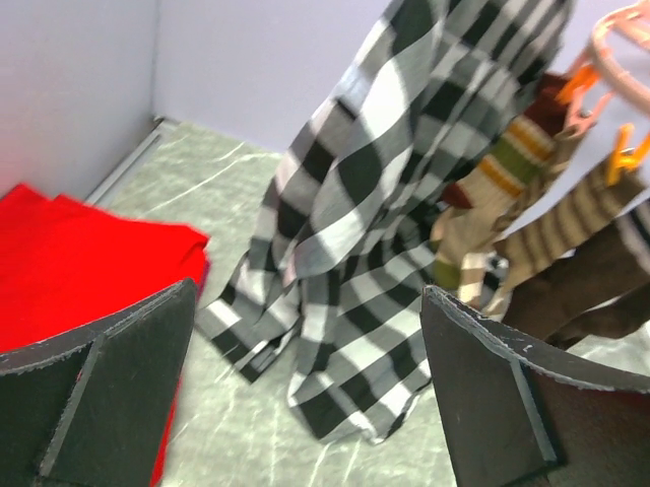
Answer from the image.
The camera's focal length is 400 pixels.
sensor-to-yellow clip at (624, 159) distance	372 mm
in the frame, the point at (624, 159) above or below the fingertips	above
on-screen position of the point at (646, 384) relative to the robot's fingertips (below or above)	below
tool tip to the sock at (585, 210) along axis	216 mm
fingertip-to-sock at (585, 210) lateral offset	right: 279 mm
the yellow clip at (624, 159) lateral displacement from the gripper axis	right: 287 mm
